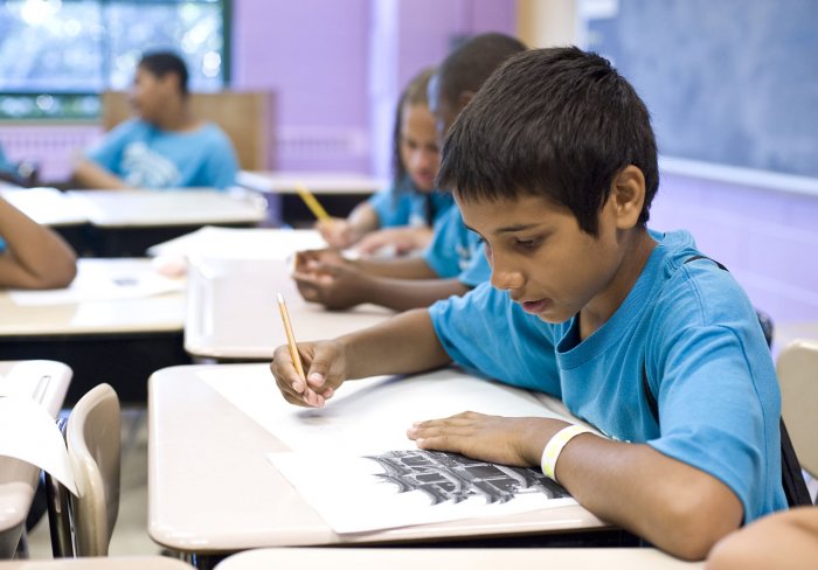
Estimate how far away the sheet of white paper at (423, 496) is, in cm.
96.4
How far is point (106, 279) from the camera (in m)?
2.04
